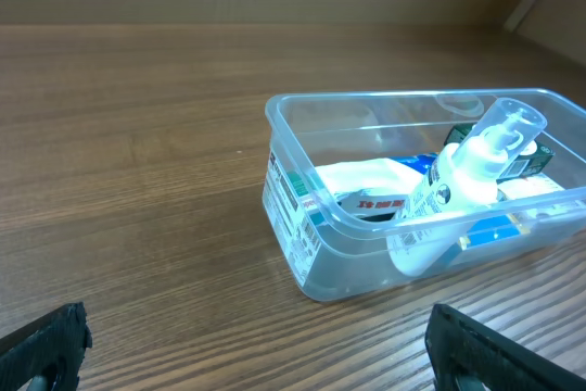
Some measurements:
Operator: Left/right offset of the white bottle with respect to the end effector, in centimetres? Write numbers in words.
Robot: Right by thirteen centimetres
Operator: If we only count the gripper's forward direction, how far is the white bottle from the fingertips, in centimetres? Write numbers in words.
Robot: Thirteen centimetres
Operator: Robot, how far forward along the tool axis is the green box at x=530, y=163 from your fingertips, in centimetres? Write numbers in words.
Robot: Twenty-three centimetres
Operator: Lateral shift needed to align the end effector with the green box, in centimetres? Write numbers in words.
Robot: Right by twenty-five centimetres
